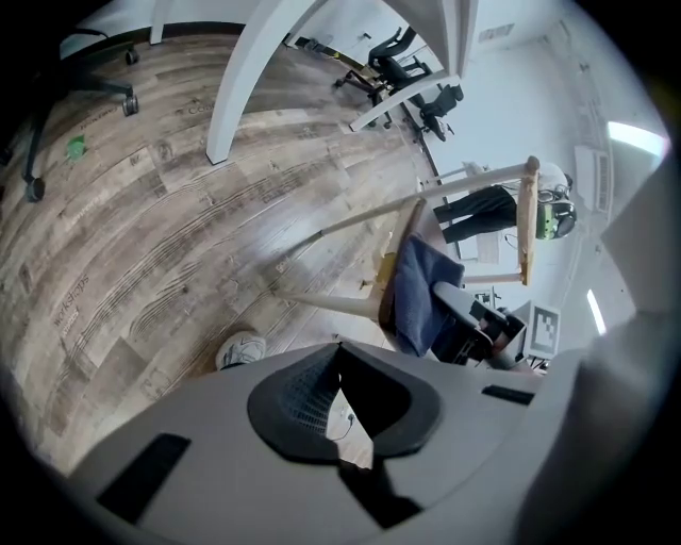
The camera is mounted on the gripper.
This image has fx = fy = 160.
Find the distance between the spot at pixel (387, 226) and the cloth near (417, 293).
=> 91.6 cm.
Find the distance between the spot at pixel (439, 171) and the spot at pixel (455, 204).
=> 196.8 cm.
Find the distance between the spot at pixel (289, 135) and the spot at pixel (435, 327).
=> 81.2 cm.
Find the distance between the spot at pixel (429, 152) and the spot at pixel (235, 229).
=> 347.5 cm.
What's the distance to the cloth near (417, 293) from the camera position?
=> 19.0 cm.
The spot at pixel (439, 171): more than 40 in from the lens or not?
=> Yes.
